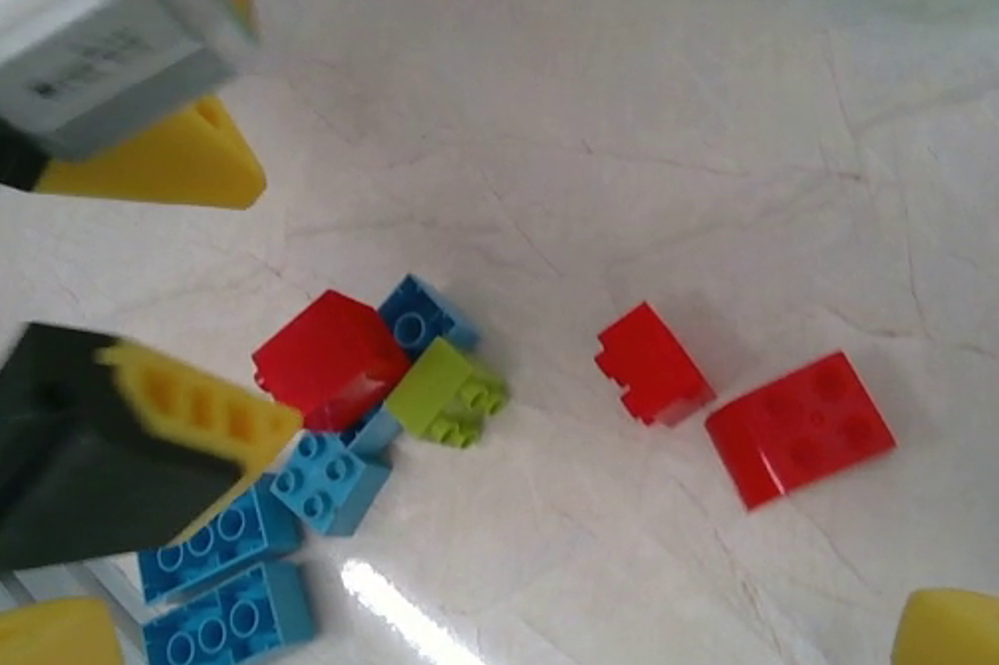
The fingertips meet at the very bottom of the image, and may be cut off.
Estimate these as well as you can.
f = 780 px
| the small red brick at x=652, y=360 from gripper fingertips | 6.2 inches |
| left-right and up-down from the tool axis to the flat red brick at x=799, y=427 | 3.5 inches right and 2.1 inches down |
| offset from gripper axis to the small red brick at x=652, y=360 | 1.9 inches right and 1.5 inches down |
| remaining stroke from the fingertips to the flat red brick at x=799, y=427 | 5.0 inches |
